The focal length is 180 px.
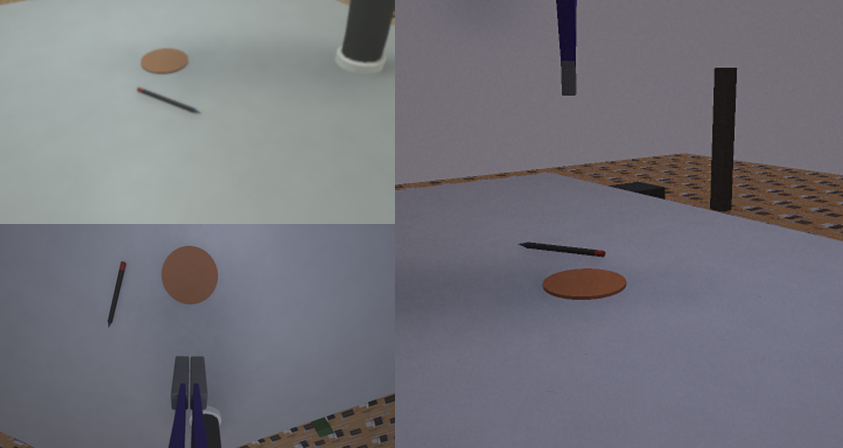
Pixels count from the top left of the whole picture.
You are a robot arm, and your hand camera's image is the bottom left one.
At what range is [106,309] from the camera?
13.91 inches

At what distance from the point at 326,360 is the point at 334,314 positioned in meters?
0.119

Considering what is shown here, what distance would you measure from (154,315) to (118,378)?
0.203m

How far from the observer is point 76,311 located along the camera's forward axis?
0.357 meters

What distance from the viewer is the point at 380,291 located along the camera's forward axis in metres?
0.332

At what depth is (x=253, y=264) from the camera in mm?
310

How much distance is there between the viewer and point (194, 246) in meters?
0.296

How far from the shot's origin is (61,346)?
40.0cm

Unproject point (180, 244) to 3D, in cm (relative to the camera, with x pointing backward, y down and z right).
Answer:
(-29.5, -14.8, -2.8)

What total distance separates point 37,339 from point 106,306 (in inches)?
7.34

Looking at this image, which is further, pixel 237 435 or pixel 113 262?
pixel 237 435

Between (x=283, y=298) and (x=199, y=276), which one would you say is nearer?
(x=199, y=276)

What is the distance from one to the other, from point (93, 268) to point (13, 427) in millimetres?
609

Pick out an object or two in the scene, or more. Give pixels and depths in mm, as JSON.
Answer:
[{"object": "pen", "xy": [116, 292], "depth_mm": 327}, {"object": "coaster", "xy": [189, 275], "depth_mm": 316}]

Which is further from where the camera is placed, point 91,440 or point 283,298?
point 91,440

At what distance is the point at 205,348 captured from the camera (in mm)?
400

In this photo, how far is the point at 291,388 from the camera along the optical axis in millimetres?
463

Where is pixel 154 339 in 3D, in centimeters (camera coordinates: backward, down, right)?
(-39.0, 0.9, -9.2)
